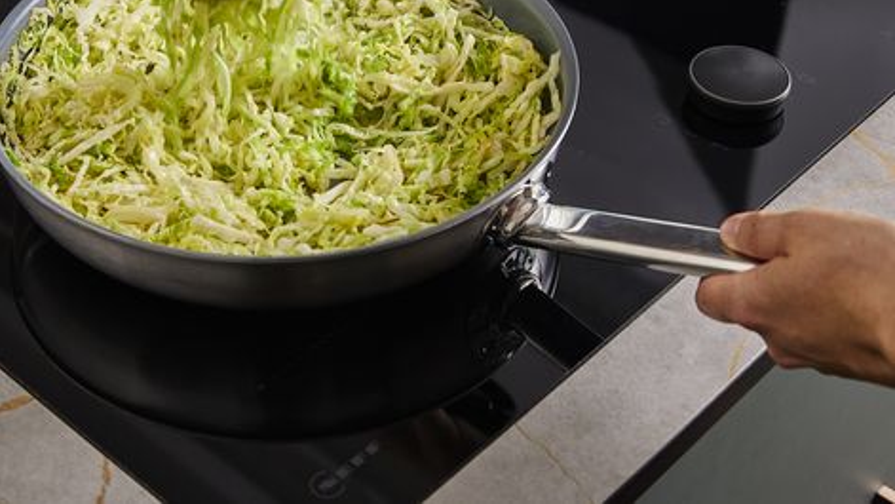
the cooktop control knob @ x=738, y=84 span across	0.052 metres.
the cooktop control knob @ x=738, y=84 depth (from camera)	1.076 metres.
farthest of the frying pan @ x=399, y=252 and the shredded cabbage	The shredded cabbage.
